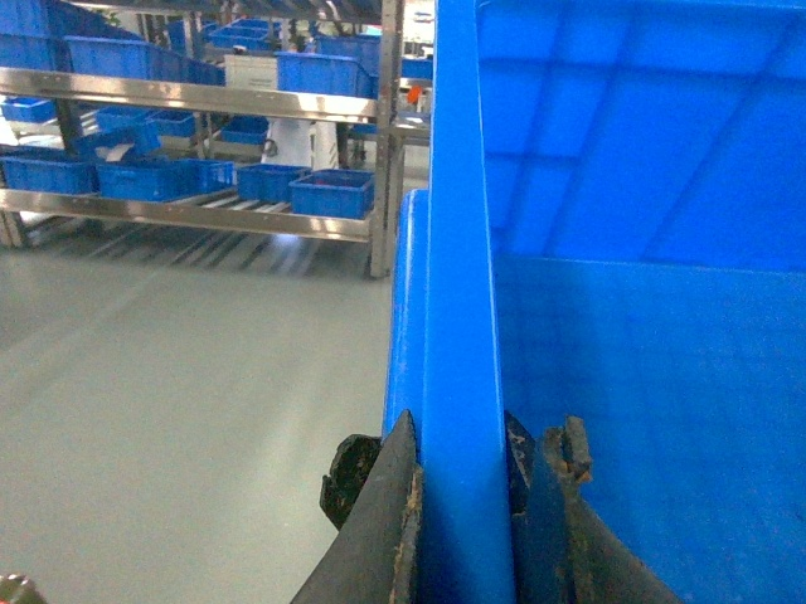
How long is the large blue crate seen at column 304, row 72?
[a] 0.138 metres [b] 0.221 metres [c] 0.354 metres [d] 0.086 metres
c
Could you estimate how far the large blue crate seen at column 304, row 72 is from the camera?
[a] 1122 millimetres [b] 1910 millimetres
b
